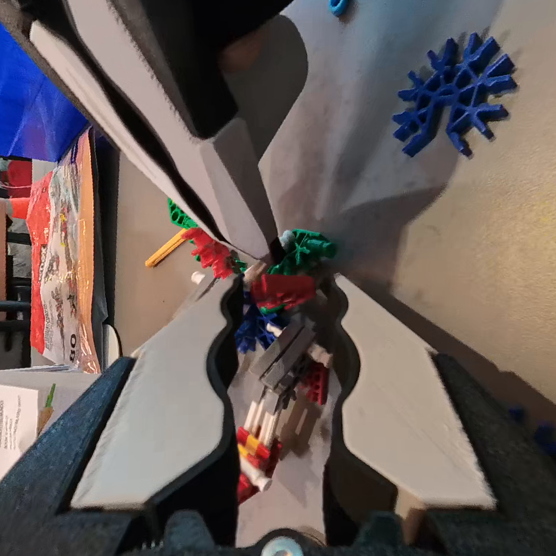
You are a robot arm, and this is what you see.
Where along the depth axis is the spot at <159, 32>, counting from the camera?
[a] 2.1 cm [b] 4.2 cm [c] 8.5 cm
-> c
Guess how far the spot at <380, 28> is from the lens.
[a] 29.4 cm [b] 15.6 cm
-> b
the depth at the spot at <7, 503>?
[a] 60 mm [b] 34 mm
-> a
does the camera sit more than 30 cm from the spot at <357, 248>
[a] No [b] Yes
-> a
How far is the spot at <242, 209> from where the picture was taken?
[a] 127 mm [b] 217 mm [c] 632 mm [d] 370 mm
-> a
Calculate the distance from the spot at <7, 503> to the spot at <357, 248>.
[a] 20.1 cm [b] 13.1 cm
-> b
